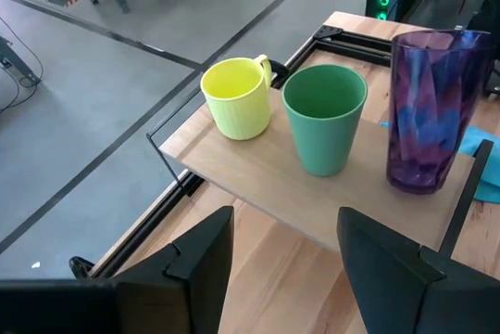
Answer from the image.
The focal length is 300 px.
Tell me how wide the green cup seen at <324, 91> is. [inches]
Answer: about 3.1 inches
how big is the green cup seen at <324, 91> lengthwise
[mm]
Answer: about 123 millimetres
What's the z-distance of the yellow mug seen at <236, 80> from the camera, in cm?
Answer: about 43.3 centimetres
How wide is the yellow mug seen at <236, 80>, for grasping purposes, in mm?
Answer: about 80 millimetres
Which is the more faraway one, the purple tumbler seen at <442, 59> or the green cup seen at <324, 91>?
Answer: the green cup
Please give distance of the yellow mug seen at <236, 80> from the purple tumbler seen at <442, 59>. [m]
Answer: about 0.273 metres
